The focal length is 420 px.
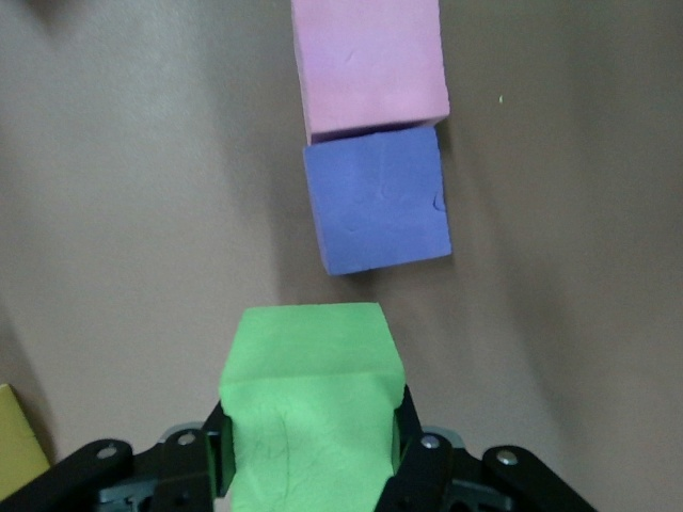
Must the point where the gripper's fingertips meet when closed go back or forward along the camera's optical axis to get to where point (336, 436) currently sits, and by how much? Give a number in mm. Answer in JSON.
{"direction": "back", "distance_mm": 34}

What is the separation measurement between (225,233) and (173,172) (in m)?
0.04

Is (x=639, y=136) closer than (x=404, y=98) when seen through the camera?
No

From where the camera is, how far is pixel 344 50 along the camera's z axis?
0.17m

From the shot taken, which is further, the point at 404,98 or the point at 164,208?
the point at 164,208

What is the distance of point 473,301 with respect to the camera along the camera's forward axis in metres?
0.25

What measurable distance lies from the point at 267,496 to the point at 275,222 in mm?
146

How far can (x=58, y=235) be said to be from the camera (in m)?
0.23

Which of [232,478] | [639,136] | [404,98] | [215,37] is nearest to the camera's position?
[232,478]

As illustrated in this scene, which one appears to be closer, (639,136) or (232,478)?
(232,478)

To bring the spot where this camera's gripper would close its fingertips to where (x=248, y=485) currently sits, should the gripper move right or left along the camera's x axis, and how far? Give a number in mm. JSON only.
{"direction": "left", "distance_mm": 21}

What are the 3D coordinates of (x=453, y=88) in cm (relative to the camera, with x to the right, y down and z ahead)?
(6.2, -9.9, 23.7)

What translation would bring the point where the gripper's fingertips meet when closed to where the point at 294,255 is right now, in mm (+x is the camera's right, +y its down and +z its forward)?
(-19, -65, 78)

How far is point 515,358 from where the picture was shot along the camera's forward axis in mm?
258

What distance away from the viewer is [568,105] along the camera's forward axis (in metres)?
0.24

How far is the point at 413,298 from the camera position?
0.25 m

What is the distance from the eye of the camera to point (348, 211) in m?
0.18

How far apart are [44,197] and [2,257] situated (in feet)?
0.14

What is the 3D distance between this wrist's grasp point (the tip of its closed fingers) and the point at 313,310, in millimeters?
43

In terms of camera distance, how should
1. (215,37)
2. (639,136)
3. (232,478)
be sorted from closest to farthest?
(232,478)
(215,37)
(639,136)

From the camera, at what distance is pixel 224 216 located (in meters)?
0.24

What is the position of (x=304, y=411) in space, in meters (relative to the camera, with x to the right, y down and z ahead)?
(-0.012, 0.047, 0.128)

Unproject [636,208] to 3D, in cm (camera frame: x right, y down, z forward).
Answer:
(18.0, -3.2, 25.2)

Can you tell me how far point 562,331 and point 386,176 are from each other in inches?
6.37

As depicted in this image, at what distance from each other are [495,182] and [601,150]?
0.223ft

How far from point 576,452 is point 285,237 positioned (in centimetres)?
23.5

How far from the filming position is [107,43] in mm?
223
